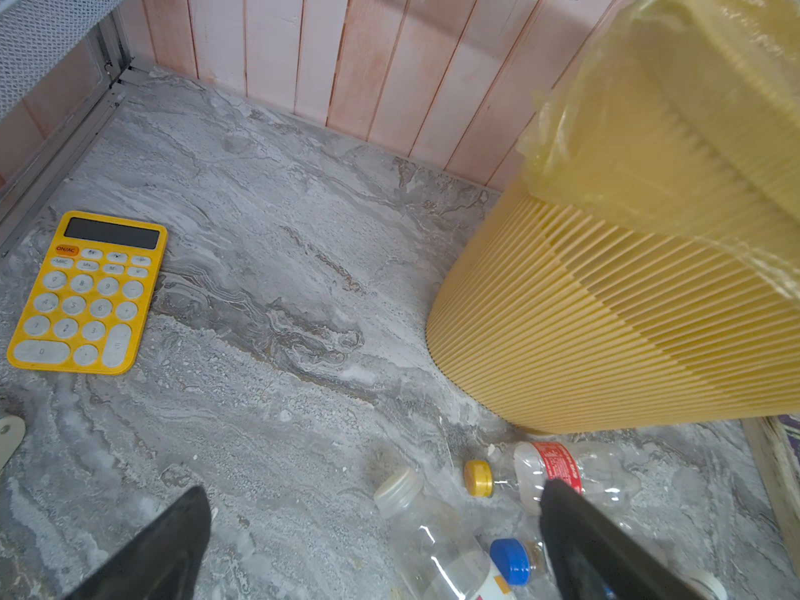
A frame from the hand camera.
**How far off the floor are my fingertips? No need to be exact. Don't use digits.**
twenty-three centimetres

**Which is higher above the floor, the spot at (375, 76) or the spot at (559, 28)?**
the spot at (559, 28)

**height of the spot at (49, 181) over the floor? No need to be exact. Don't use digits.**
zero centimetres

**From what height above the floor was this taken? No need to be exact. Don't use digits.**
thirty-three centimetres

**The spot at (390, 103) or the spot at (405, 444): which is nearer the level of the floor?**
the spot at (405, 444)

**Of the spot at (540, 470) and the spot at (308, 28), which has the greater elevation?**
the spot at (308, 28)

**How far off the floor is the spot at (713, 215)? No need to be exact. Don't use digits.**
twenty-seven centimetres

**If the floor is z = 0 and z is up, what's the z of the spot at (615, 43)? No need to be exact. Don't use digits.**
twenty-eight centimetres

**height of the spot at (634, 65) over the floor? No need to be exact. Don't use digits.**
twenty-eight centimetres

